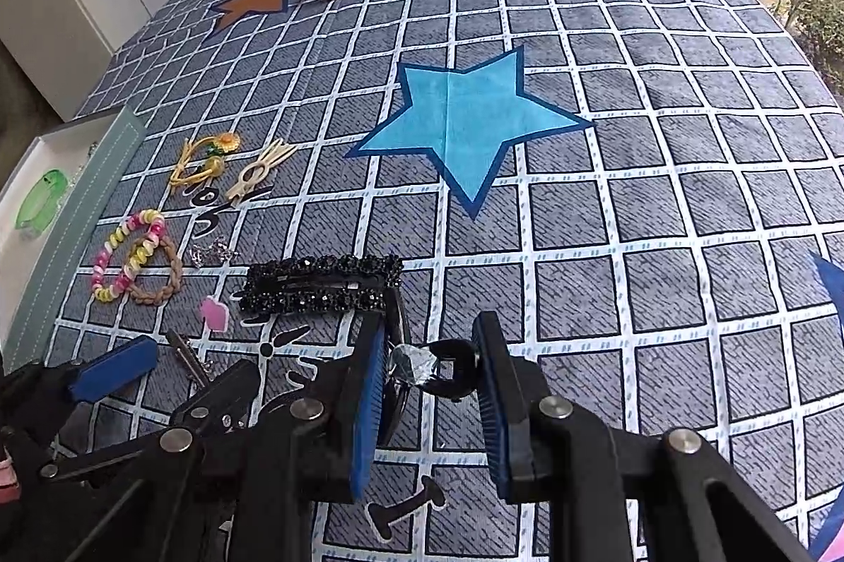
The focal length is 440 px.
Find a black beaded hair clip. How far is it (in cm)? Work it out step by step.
Location: (295, 284)
Edge pixels: (317, 257), (321, 313)
Apparent size = sqrt((321 - 317)**2 + (313 - 257)**2) = 56 px
Physical size ~ 2.6 cm
Depth = focal length * physical size / apparent size = 440 * 2.6 / 56 = 20.4 cm
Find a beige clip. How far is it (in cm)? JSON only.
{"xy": [276, 151], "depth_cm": 25.9}
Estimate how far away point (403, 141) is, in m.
0.243
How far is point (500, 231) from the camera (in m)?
0.197
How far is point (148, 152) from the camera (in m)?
0.304
